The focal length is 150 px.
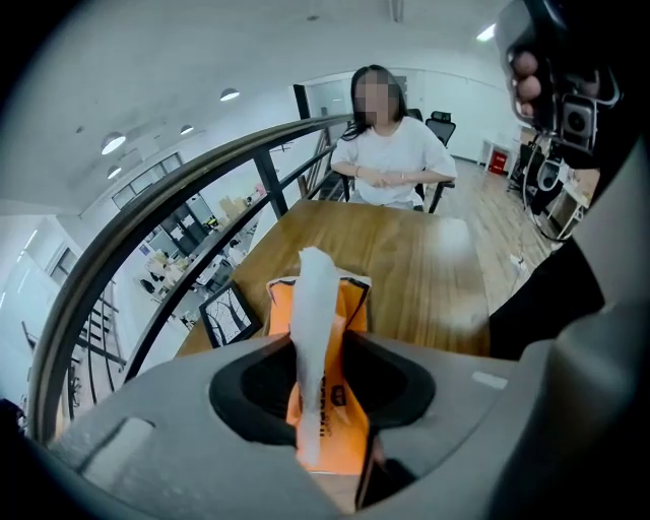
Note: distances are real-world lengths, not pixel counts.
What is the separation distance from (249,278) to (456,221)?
24.82 inches

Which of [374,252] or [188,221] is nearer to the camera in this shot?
[374,252]

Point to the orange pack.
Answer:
(355, 306)

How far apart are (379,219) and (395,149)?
18.30 inches

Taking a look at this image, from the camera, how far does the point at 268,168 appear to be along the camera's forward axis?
534 millimetres

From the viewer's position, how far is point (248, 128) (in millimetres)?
4380

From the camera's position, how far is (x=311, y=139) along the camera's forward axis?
353.3cm

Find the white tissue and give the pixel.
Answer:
(313, 289)

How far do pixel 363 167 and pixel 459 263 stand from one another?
0.675 m

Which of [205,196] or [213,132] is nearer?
[213,132]

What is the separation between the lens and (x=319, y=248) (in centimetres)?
40.3

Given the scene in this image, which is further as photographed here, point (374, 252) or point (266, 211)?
point (266, 211)

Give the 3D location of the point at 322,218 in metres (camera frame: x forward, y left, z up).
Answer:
(0.489, 0.004, 0.125)

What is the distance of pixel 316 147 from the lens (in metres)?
3.631

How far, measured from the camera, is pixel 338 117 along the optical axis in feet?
3.200

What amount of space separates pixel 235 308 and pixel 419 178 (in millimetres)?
899

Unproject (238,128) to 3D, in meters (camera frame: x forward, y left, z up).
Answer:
(4.343, 3.230, 4.893)

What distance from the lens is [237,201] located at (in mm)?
7634

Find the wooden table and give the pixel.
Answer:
[416,255]

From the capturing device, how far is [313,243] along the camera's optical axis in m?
0.418
